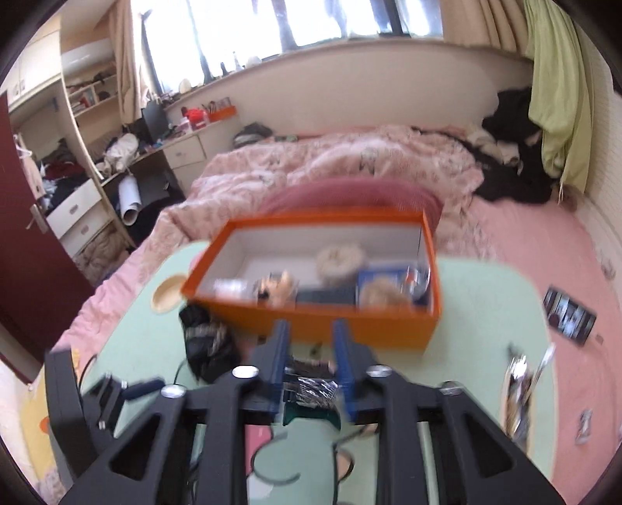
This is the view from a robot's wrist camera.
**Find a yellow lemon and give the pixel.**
Not in view.

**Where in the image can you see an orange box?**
<325, 326>

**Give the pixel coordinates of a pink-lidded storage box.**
Not found.

